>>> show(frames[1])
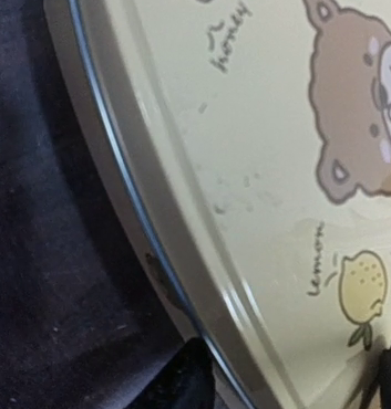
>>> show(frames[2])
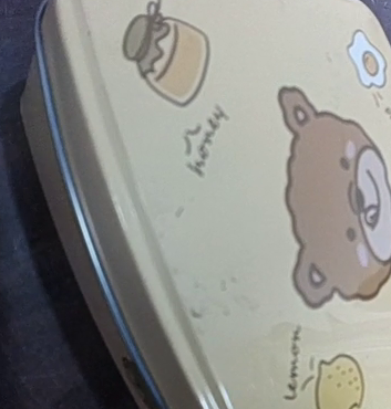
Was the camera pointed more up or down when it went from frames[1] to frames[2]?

up

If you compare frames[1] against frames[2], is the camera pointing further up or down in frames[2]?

up

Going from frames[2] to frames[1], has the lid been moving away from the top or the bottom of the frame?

the bottom

